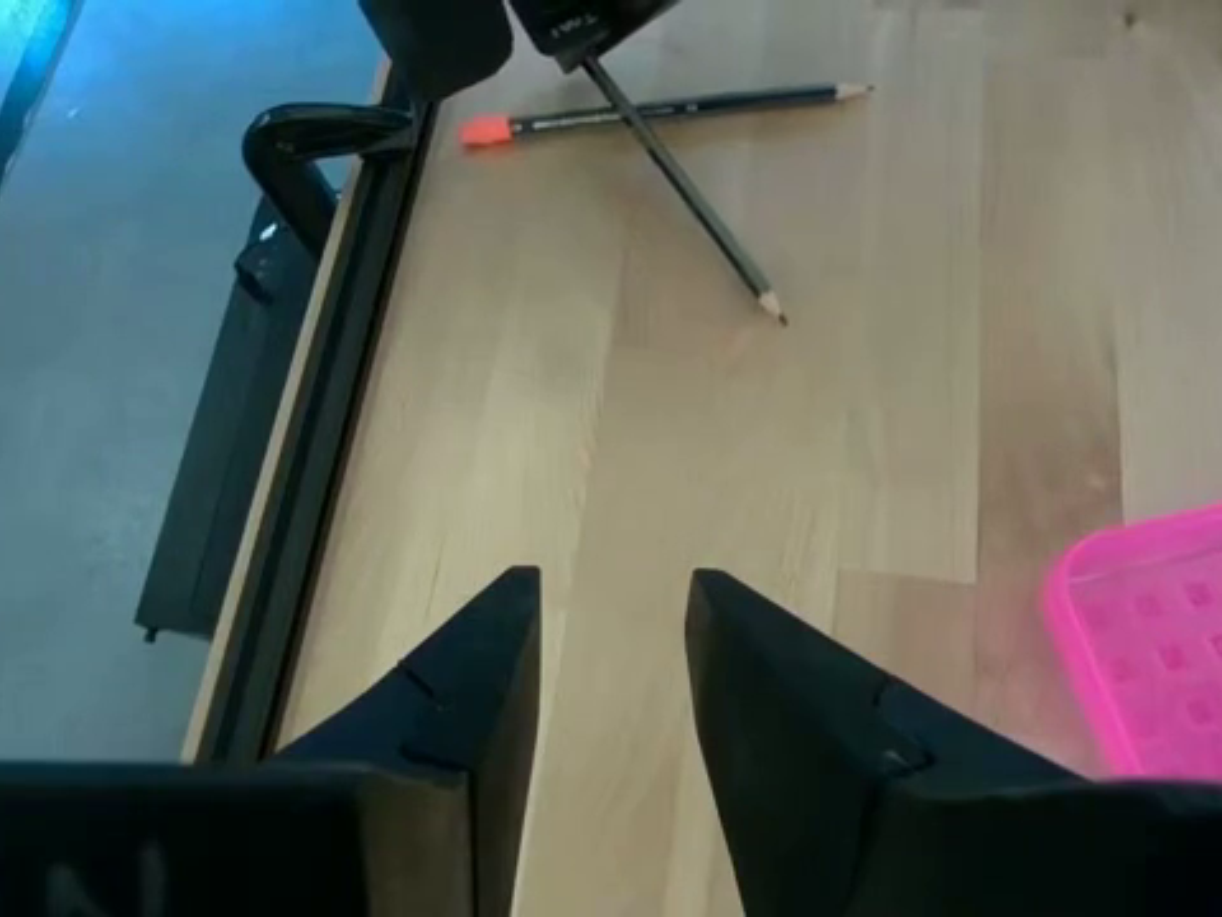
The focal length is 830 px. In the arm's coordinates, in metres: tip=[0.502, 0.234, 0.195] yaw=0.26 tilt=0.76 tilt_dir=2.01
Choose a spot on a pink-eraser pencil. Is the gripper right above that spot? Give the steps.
Pink-eraser pencil: pixel (698, 210)
Going straight down, the gripper lands at: (665, 734)
Gap right in the image ≈ 0.026 m
Gap up in the image ≈ 0.205 m
Image right, in the arm's axes = (cos(yaw), sin(yaw)) = (cos(0.26), sin(0.26)) = (0.966, 0.257)
Image up, in the arm's axes = (-sin(yaw), cos(yaw)) = (-0.257, 0.966)
Move = gap right × image right + gap up × image up = 0.026 × (0.966, 0.257) + 0.205 × (-0.257, 0.966) = (-0.028, 0.205) m
Target = tip + move = (0.502, 0.234) + (-0.028, 0.205) = (0.474, 0.439) m
Distance to move = √((-0.028)² + 0.205²) = 0.207 m
Lined up (within 0.02 m)? 0.207 ≥ 0.02, so no
